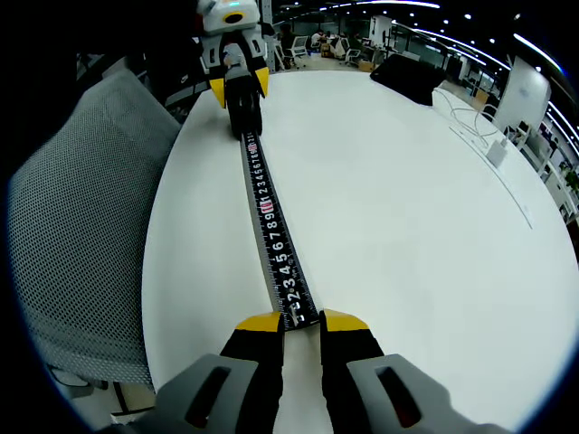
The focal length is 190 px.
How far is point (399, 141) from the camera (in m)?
0.247
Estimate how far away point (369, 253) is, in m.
0.151
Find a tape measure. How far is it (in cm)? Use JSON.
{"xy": [290, 296], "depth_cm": 12.3}
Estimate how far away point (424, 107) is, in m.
0.361
